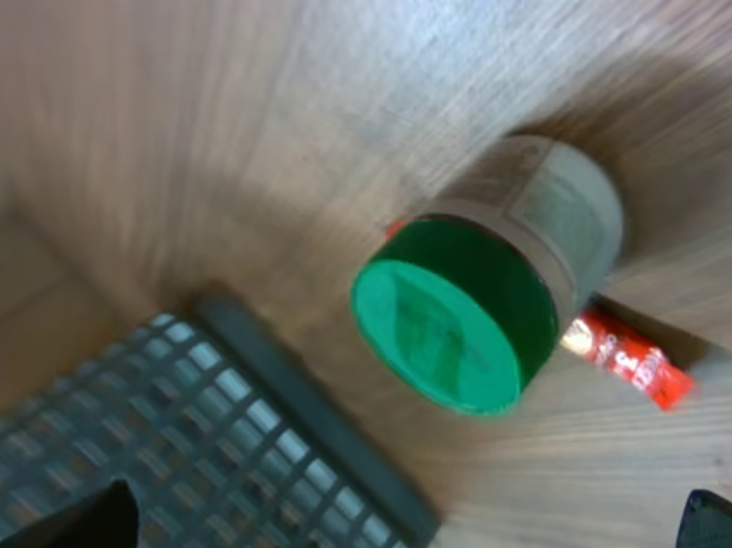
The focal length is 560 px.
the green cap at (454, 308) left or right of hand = Right
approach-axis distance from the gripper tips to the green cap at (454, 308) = 74mm
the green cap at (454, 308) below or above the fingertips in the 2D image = Above
